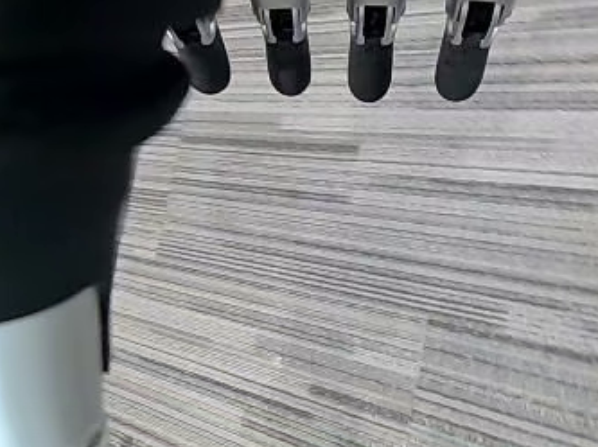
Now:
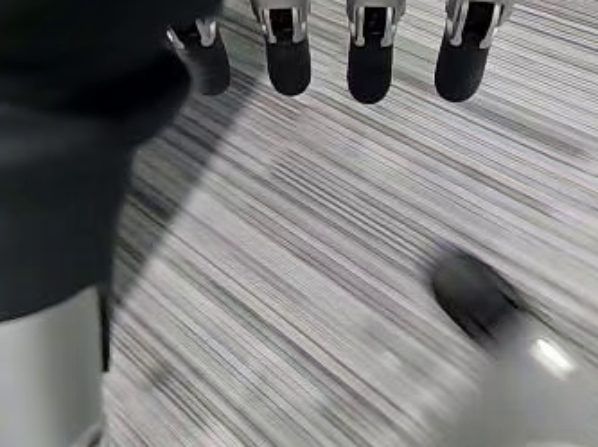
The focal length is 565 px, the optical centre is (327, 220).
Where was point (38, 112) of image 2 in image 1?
on the gripper
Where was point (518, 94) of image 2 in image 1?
[292, 125]
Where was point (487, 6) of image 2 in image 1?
on the gripper
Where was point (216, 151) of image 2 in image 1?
[116, 256]
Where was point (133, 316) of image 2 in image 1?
hidden
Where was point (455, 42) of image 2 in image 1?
on the gripper
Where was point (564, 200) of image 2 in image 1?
[344, 190]
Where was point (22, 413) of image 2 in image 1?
on the gripper
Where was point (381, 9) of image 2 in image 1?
on the gripper
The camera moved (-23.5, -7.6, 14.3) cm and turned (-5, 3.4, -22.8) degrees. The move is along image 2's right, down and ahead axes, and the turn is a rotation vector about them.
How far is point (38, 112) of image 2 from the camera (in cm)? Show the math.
Match in image 1: it moves with the camera, so can't triangulate
Estimated depth: about 6.1 cm
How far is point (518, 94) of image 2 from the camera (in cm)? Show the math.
Match in image 1: (292, 125)
Lens distortion: small
With the camera's turn undone = (292, 125) rotated by (5, -3.4, 22.8) degrees = (308, 61)
Shift in x = 308 - 518 = -210 px
Pixels from centre = 308 - 327 = -19 px
Depth = (focal length * move right - pixels from centre * move ahead) / shift = (565 * (-23.5) - (-19) * 14.3) / (-210) = (-13277.5 - (-271.7)) / (-210) = -13005.8 / (-210) = 61.9 cm
